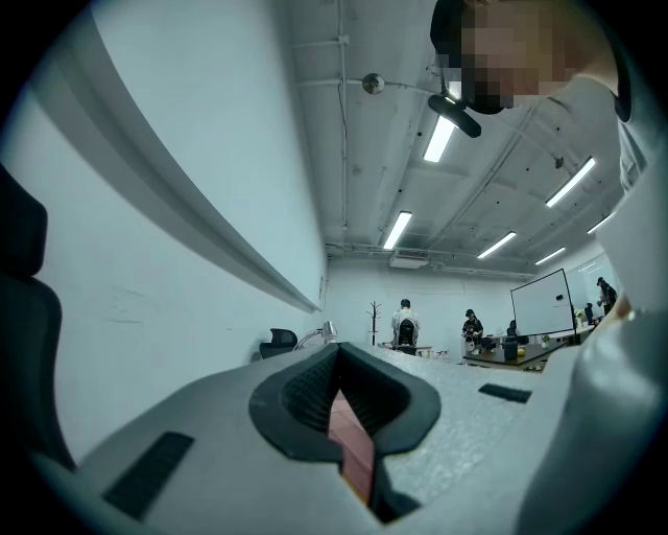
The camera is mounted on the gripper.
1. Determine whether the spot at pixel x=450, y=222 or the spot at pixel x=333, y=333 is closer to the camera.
the spot at pixel x=333, y=333
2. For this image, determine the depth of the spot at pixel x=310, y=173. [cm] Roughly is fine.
207 centimetres
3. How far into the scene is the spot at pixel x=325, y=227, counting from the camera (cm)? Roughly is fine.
348 centimetres
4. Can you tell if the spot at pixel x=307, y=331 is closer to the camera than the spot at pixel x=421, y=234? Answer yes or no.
yes
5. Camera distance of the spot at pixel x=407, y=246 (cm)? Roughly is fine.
447 centimetres
